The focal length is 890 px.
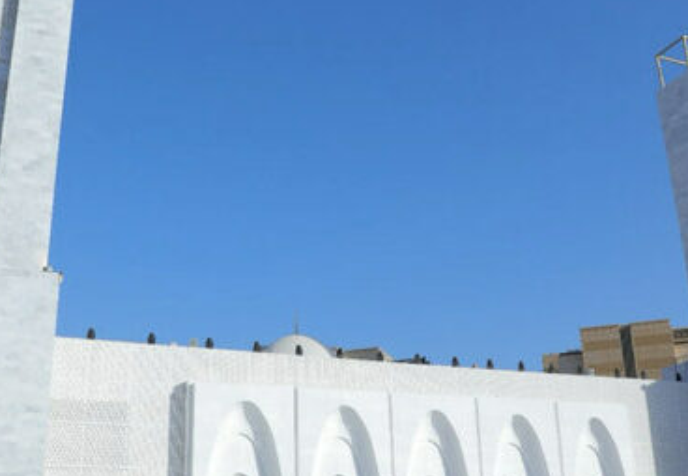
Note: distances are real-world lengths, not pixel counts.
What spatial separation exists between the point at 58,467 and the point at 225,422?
5.49 metres

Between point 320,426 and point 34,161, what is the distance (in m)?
12.9

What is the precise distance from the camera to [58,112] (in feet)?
92.0

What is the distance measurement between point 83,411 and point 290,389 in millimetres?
7032

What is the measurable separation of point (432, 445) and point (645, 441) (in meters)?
9.99

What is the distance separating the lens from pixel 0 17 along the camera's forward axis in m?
28.8

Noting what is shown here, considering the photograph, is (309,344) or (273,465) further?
(309,344)

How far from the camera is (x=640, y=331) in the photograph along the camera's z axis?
67278mm

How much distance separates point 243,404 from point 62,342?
20.7 ft

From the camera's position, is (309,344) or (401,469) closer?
(401,469)

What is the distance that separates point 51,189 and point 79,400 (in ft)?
21.8

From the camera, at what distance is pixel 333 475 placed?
1205 inches

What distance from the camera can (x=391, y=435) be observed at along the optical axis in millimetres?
31588

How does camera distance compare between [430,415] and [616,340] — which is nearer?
[430,415]

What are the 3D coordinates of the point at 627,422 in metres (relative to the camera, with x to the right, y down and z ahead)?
(11.37, 7.45, 36.01)

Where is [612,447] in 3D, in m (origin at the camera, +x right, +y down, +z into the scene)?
(10.63, 8.32, 35.51)

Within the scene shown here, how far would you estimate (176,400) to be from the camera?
29.0 m

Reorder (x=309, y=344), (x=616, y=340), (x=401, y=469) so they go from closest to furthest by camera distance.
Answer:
(x=401, y=469) → (x=309, y=344) → (x=616, y=340)

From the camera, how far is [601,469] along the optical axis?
3554cm

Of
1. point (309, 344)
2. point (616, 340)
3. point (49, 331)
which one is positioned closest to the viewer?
point (49, 331)

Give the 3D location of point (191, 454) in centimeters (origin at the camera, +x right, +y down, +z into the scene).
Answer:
(-489, 696, 2822)

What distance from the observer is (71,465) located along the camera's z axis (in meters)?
26.7

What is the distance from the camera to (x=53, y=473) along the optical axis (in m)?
26.4
